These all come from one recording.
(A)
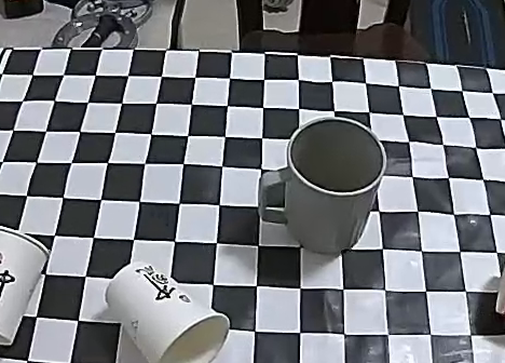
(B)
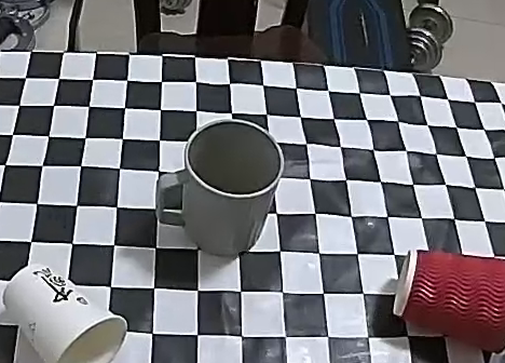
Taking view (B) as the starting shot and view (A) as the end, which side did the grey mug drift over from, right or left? left
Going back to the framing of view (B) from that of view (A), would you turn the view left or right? right
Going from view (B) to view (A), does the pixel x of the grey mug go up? yes
